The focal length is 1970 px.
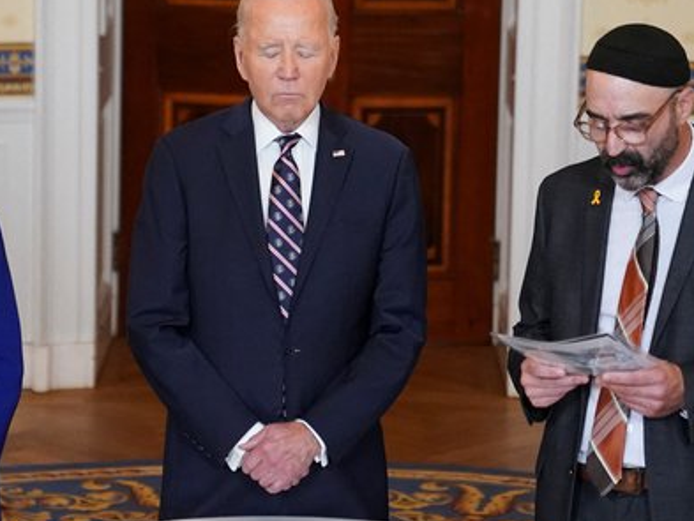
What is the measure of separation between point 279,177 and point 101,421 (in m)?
3.51

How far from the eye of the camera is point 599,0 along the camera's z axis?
7.10 metres

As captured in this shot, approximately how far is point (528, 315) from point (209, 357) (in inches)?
22.5

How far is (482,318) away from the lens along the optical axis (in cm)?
839

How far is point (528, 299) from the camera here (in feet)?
11.4

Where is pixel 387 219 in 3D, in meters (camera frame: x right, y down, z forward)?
(0.07, -0.07, 3.57)

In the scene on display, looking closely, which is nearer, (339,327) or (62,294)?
(339,327)

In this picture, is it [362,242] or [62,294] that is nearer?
[362,242]

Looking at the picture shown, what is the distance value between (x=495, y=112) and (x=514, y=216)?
0.98 metres

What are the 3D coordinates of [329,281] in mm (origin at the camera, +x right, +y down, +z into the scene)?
(-31, 38, 3506)

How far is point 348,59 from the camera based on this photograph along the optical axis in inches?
318

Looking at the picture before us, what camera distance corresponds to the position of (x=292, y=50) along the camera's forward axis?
337 cm

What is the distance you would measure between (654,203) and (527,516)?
108 inches

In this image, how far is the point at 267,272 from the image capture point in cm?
349

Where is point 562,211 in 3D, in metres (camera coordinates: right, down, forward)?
(0.37, -0.08, 3.36)

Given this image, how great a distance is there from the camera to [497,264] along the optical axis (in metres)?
8.13

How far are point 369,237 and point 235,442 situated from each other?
1.49ft

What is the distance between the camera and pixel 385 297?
11.7 feet

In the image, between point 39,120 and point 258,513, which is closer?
point 258,513

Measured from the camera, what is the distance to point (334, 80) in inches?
320

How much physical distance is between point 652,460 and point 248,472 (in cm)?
69
